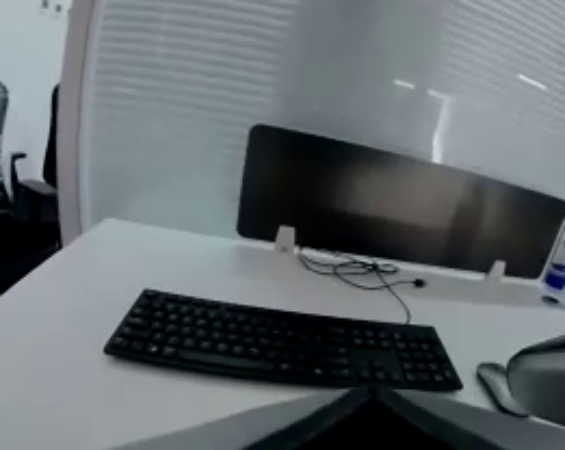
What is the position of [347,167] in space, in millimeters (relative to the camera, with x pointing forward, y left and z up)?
(643, -127, 117)

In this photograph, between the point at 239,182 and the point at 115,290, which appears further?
the point at 239,182

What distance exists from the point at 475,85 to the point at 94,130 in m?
0.847

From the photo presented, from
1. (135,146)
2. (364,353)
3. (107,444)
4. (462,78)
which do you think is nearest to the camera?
(107,444)

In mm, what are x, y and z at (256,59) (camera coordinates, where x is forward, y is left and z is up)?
(635, 63, 332)

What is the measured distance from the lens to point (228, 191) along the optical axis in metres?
0.720

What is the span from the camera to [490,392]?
0.354 meters

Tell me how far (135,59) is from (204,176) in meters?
0.287

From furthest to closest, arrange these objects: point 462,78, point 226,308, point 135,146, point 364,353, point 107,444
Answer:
1. point 135,146
2. point 462,78
3. point 226,308
4. point 364,353
5. point 107,444

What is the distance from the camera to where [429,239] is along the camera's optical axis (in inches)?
27.04

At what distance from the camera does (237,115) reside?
0.671 meters

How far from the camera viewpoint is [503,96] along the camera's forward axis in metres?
0.610

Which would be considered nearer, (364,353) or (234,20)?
(364,353)

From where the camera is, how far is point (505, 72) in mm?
593

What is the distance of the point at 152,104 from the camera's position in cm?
67.5

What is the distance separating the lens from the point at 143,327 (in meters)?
0.400

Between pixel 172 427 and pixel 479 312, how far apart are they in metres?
0.566

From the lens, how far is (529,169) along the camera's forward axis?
655 millimetres

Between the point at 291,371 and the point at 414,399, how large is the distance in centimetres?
30.0

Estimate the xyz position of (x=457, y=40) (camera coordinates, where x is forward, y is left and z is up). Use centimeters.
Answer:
(58.5, -35.9, 41.3)

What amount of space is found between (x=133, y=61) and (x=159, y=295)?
492mm

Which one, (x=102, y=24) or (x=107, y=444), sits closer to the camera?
(x=107, y=444)

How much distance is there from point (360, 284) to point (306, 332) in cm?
22.3
